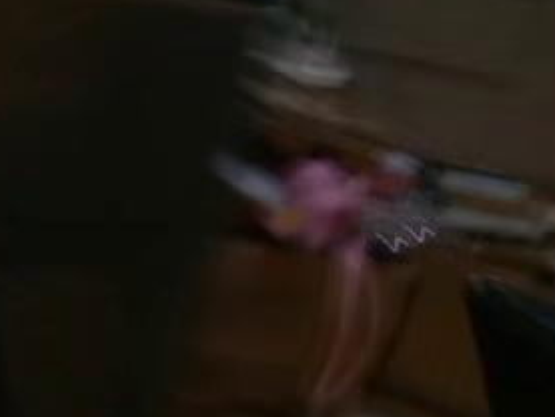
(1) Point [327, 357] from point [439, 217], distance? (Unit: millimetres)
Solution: 278
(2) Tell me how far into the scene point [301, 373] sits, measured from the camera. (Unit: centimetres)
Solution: 105.5
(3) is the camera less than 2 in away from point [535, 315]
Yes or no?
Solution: no
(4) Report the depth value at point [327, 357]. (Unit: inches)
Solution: 40.7
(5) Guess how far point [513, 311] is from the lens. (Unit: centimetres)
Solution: 10.1
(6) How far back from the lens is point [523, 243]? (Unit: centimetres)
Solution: 120.4
